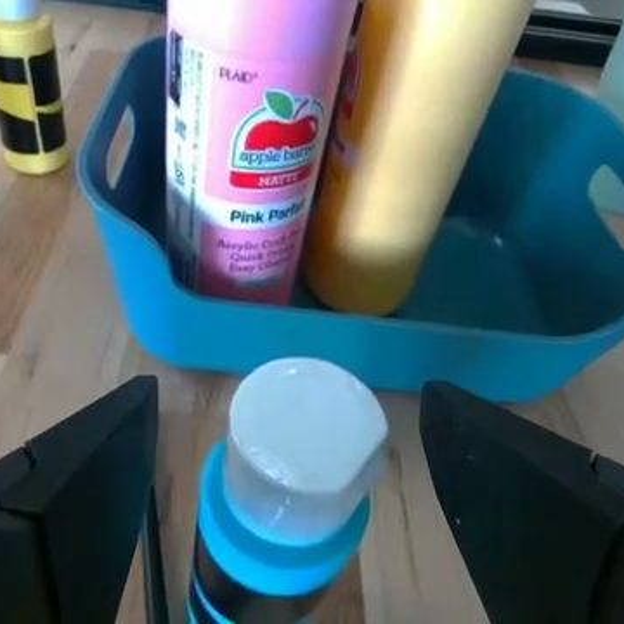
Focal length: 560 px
Consider two claims. First: the pink bottle at (248,148) is farther from the lens than the small blue bottle at (281,468). Second: the small blue bottle at (281,468) is farther from the lens than the pink bottle at (248,148). Which one is wrong, the first claim or the second claim?
A. the first claim
B. the second claim
B
When painting this scene from back to front, would the small blue bottle at (281,468) be painted after the pink bottle at (248,148)?
A. yes
B. no
A
Suppose the yellow bottle at (404,148) was accidentally set down in the small blue bottle at (281,468)'s spot. To return it, should it go left or right in this view?
A. right
B. left
A
With x counting up from the image's left edge, would assigning the yellow bottle at (404,148)'s x to the pink bottle at (248,148) by mistake give an x that is too large or too small?
A. too large
B. too small
A
